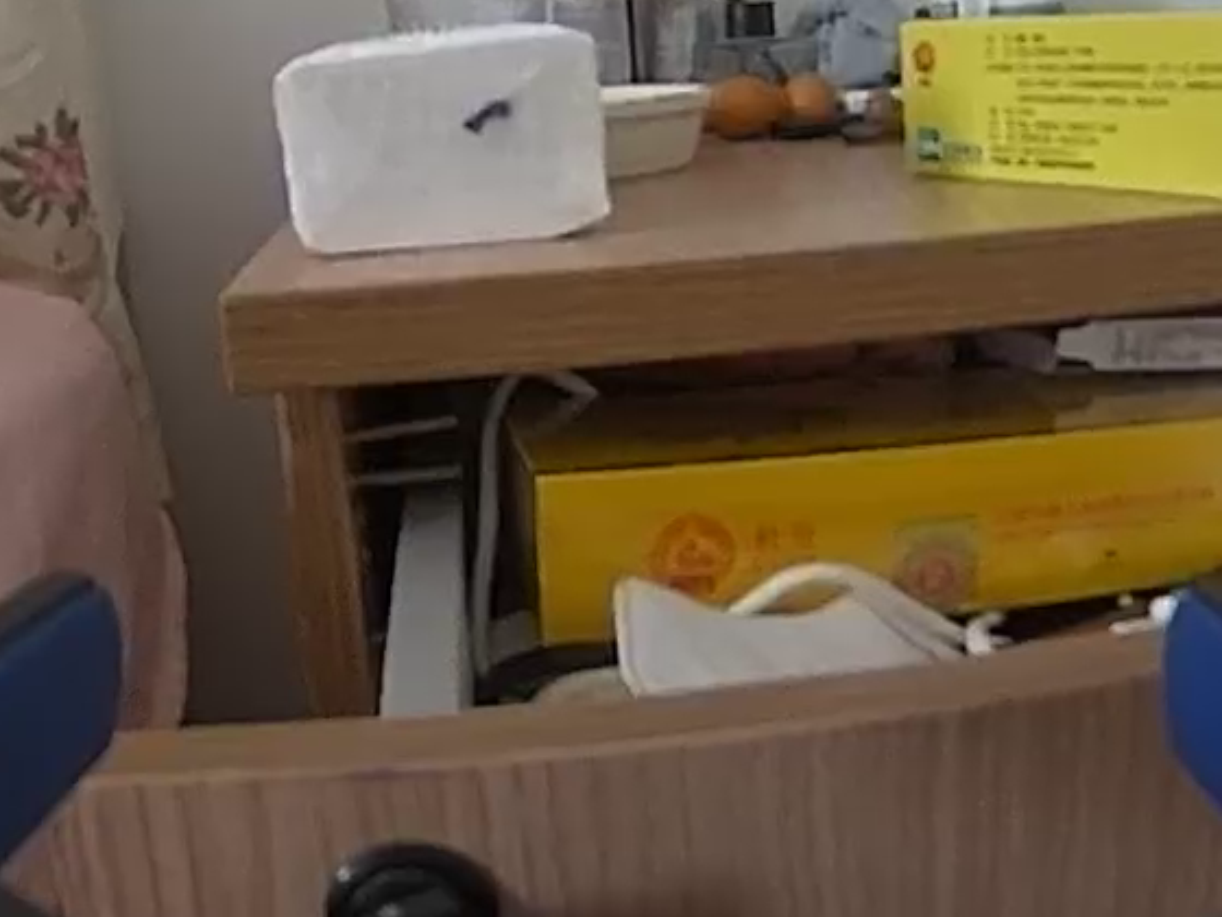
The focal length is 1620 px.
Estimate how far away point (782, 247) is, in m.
0.405
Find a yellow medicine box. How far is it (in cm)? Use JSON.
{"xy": [1129, 103], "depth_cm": 45.8}
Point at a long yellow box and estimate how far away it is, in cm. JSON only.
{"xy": [954, 492], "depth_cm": 43.0}
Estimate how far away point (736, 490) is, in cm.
41.7
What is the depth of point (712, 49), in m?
0.783
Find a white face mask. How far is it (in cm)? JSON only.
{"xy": [780, 634], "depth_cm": 38.3}
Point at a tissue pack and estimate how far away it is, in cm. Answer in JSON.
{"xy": [446, 143], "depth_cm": 43.8}
